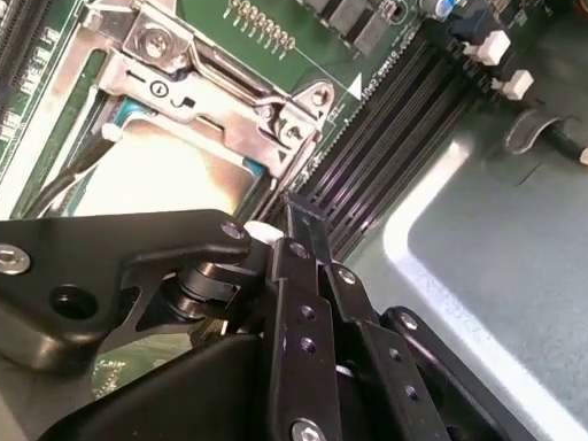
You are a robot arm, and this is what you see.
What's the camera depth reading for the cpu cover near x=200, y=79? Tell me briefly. Around 115 mm.
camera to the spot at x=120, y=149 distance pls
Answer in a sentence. The spot at x=120, y=149 sits about 116 mm away.
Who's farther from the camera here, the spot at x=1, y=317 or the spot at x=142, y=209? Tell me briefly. Looks like the spot at x=142, y=209.
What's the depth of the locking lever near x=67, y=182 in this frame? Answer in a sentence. It's 116 mm away.
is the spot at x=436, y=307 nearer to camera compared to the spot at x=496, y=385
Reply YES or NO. NO
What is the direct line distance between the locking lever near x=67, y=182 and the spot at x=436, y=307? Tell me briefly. Close to 127 mm.
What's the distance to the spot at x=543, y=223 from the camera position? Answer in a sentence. That's 150 mm.
